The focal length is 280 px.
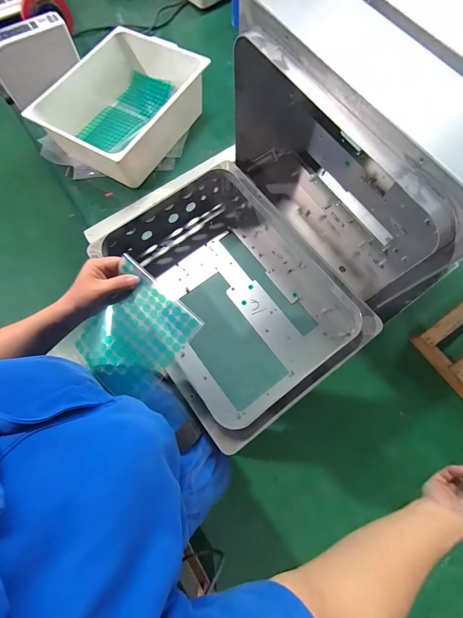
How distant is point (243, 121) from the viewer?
54.9 cm

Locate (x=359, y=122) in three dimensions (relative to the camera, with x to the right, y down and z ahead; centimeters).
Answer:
(15.4, -22.5, 33.8)

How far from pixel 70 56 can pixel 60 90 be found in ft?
0.32

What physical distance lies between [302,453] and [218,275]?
949 millimetres

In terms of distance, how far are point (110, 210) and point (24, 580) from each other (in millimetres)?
669

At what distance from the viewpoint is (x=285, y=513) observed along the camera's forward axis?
1.15 metres

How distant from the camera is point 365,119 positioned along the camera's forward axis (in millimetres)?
330

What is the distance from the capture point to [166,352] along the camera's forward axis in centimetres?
36.0

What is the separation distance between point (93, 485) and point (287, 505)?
1.24 metres

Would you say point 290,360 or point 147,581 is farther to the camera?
point 290,360

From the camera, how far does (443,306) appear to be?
1354mm

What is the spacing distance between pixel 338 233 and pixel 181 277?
1.246 feet

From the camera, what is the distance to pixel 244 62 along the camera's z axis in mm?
426

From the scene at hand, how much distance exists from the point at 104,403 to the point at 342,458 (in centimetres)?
120.8

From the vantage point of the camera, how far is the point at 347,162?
1.745ft

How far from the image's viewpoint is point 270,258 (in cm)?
63.8

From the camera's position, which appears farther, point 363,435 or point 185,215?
point 363,435

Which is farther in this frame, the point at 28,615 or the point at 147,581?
the point at 147,581

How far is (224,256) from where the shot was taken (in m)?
0.64

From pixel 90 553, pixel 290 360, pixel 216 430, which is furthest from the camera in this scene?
pixel 290 360

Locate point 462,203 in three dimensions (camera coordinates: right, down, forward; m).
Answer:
(0.239, -0.109, 0.290)

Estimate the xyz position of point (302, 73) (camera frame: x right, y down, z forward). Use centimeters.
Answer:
(9.0, -29.7, 35.4)

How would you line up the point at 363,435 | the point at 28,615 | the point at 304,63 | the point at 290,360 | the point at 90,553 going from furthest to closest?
the point at 363,435 > the point at 290,360 > the point at 304,63 > the point at 90,553 > the point at 28,615
